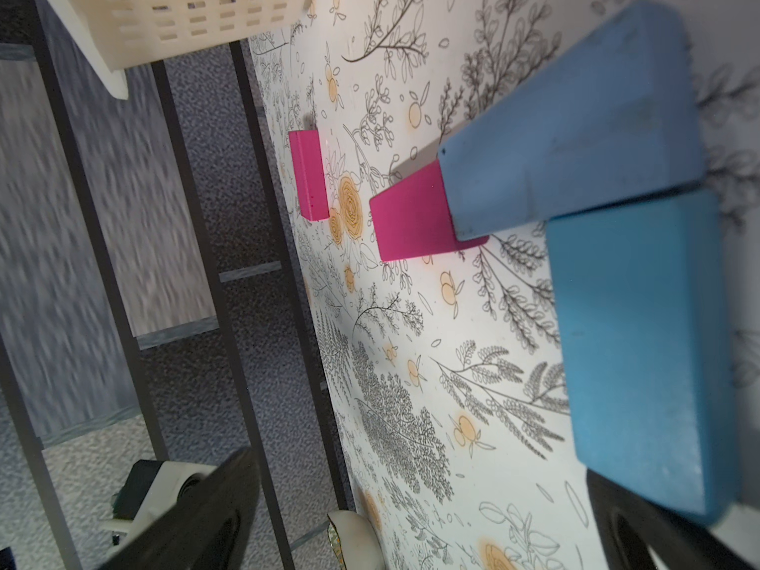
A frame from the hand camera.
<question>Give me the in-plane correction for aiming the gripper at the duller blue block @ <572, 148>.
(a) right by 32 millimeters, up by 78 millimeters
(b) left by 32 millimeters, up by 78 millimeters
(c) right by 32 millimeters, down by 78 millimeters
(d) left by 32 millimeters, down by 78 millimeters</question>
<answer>a</answer>
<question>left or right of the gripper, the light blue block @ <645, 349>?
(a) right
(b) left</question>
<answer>a</answer>
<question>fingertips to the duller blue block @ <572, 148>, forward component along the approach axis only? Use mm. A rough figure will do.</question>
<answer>14 millimeters.</answer>
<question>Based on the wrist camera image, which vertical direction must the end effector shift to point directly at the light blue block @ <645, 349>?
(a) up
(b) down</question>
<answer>a</answer>
